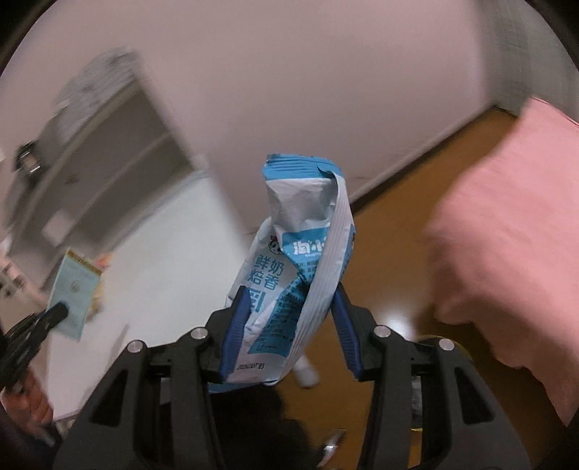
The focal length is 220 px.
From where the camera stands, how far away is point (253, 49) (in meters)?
0.50

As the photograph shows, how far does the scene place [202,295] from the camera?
8.80 inches

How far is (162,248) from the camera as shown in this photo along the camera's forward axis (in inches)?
12.85

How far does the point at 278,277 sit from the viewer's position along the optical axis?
120mm

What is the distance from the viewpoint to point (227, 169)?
2.353 feet

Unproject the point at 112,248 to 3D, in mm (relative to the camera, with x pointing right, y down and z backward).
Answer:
(-465, 28, -443)

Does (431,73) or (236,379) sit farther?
(431,73)

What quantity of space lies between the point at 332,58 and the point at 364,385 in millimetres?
1154

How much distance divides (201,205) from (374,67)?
899 millimetres

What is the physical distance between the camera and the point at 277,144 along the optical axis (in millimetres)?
744

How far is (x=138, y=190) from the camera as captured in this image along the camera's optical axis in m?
0.56

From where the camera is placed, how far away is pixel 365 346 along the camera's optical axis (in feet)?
0.23

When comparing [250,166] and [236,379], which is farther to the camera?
[250,166]

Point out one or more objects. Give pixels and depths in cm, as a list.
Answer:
- blue-white snack bag [297, 274]: 11.7 cm

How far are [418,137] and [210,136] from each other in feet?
3.61

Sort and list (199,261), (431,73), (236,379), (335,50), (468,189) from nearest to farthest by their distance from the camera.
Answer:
(236,379), (199,261), (468,189), (335,50), (431,73)

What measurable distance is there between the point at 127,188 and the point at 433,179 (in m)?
1.42

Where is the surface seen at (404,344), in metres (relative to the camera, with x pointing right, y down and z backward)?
(0.040, 0.038, -0.065)
